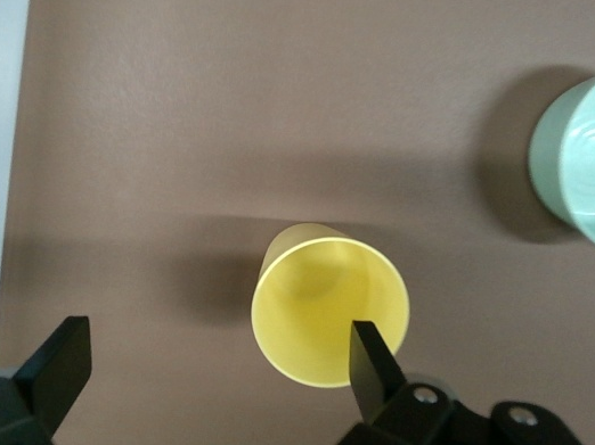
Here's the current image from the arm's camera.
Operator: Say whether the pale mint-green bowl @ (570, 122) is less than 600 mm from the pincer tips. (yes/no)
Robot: yes
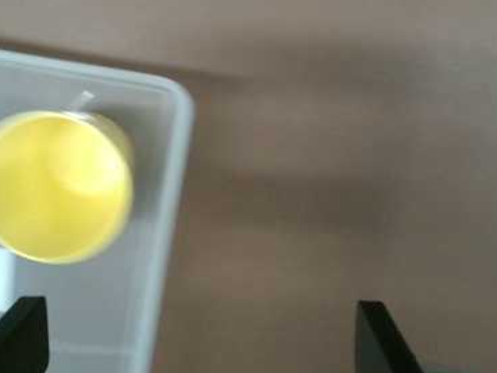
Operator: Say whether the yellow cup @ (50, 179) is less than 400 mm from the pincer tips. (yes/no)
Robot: yes
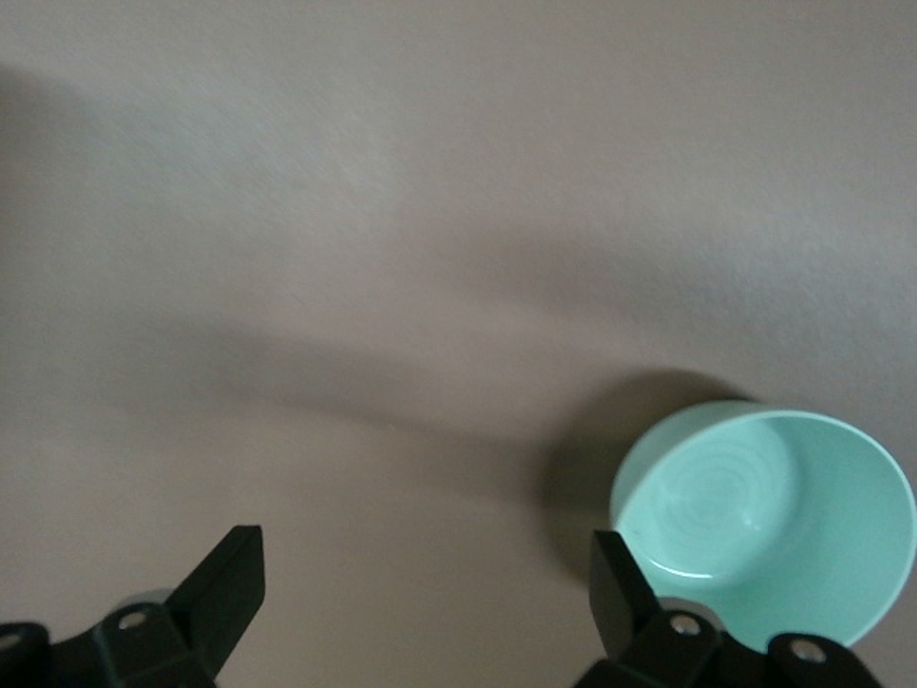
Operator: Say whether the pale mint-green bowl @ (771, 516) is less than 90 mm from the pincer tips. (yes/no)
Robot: no
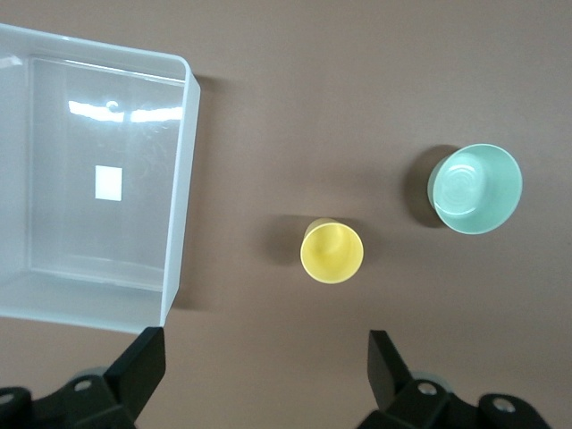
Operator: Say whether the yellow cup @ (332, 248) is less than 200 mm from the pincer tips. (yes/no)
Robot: no
